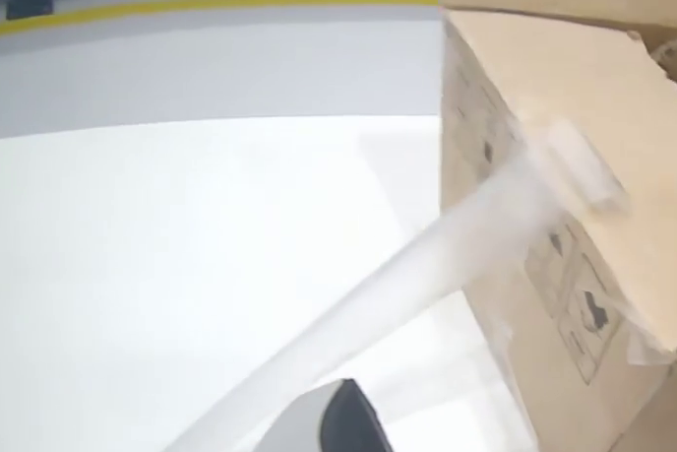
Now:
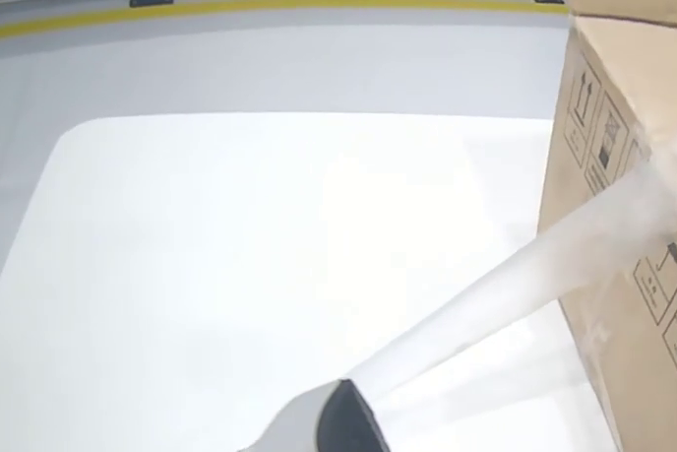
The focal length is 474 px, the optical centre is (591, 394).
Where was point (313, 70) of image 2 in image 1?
[209, 74]
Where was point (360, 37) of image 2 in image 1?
[260, 38]
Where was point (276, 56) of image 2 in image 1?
[168, 62]
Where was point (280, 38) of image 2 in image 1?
[172, 43]
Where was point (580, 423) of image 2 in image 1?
[497, 423]
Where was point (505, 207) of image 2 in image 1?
[409, 209]
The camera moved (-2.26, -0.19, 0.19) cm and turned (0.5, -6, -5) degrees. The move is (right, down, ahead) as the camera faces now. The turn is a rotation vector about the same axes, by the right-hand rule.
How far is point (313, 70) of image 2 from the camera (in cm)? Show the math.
Same point in image 1: (209, 74)
Lens distortion: too large to triangulate
Depth by eye ≈ 137.3 cm
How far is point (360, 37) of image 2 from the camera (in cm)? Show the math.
Same point in image 1: (260, 38)
Lens distortion: too large to triangulate
Depth by eye ≈ 151.4 cm
